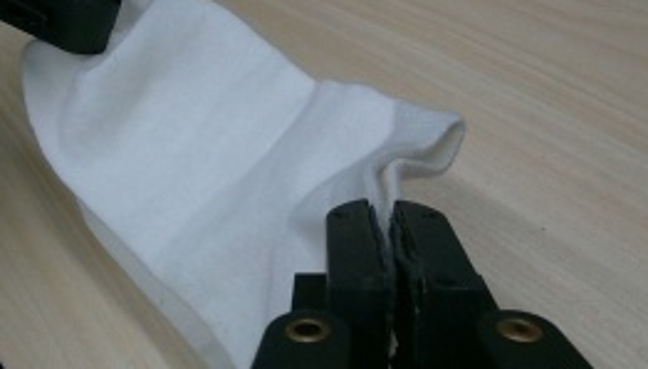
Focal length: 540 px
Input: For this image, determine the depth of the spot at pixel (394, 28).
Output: roughly 248 mm
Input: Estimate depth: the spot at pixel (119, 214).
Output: roughly 168 mm
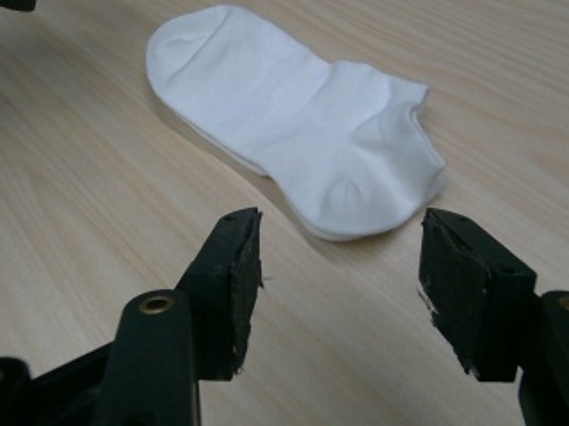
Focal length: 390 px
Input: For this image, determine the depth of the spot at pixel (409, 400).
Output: roughly 138 mm
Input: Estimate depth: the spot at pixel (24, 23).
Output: roughly 277 mm
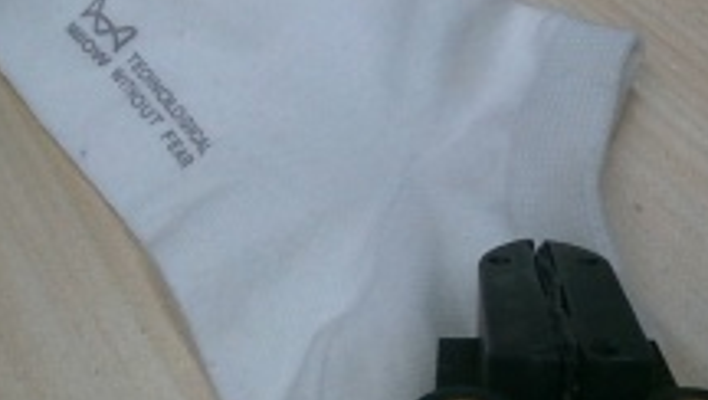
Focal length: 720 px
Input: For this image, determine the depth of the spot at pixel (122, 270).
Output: roughly 133 mm
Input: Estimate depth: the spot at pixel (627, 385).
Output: roughly 68 mm
